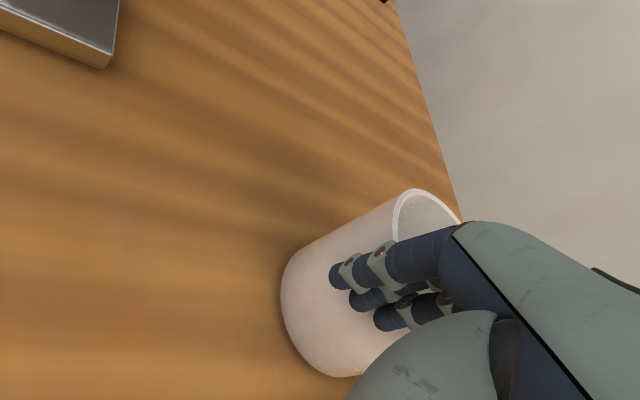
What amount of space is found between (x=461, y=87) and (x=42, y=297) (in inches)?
35.68

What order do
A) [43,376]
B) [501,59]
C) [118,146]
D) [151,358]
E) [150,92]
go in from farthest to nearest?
[501,59], [150,92], [118,146], [151,358], [43,376]

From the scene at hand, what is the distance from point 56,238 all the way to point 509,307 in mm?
179

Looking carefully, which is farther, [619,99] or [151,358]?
[619,99]

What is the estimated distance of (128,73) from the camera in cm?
24.2

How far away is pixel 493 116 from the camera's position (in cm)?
84.6

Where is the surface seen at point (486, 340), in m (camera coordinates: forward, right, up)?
(0.073, 0.029, -0.025)

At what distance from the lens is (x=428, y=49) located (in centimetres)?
101.0

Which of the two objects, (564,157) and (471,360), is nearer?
(471,360)

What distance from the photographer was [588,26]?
75.2cm

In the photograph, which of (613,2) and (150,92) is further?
(613,2)

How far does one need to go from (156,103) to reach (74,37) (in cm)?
5.2

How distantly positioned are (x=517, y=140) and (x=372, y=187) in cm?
54.3

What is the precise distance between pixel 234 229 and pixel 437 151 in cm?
34.9

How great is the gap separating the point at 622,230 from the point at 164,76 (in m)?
0.693

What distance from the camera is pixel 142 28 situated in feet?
0.866

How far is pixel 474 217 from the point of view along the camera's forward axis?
82.6 cm

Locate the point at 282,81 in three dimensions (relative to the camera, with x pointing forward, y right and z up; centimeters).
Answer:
(34.9, -3.1, 9.9)

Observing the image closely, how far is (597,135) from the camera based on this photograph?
0.701 m

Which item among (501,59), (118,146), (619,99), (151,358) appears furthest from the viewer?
(501,59)

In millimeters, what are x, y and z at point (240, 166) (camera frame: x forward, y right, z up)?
(274, -52, 22)

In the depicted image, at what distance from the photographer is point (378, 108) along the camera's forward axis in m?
0.457

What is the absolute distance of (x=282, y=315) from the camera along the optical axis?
24.7cm
